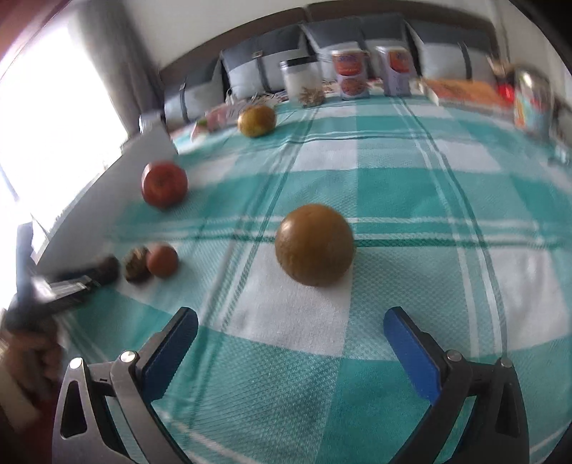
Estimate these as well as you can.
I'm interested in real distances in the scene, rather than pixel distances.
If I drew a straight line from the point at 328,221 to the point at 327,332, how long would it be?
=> 62mm
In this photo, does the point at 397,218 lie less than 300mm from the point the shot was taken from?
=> Yes
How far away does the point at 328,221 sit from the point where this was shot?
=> 116mm
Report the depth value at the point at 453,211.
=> 139mm
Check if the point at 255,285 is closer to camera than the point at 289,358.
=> No
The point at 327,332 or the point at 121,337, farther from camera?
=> The point at 121,337
